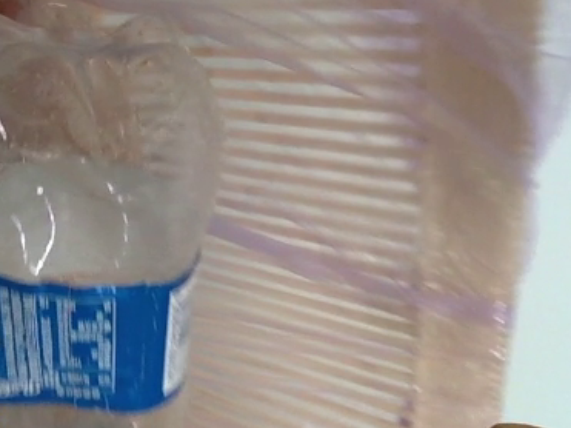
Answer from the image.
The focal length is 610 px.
Guess how far the blue-labelled bottle located at (x=79, y=347) is from the lens.
The distance from the camera to the blue-labelled bottle located at (x=79, y=347) is 13.1 cm.
camera to the spot at pixel (x=368, y=193) distance pls
Along the camera's viewing axis, the spot at pixel (x=368, y=193) is 14.3 cm out.
Is it the case that the spot at pixel (x=283, y=77) is closer to the camera than the spot at pixel (x=290, y=367)? (yes/no)
Yes.
Give me the range from the camera to the spot at pixel (x=200, y=268).
The image puts the spot at pixel (x=200, y=268) at a depth of 18.3 cm.
Depth order question: does the spot at pixel (x=373, y=19) come after the spot at pixel (x=313, y=197) going away from the camera? (yes/no)
No.
How much is the distance from the spot at pixel (x=283, y=77) to the blue-labelled bottle located at (x=79, y=347)?
In the real scene, the spot at pixel (x=283, y=77) and the blue-labelled bottle located at (x=79, y=347) are separated by 7.5 cm, point to point.
Can you tell how far the spot at pixel (x=314, y=142) is from the camera?
From the lens, the spot at pixel (x=314, y=142) is about 14.1 cm away.
What distance is there between the spot at pixel (x=290, y=367) and the spot at pixel (x=368, y=193)?
The distance from the spot at pixel (x=290, y=367) to the spot at pixel (x=368, y=193) is 6.6 cm.
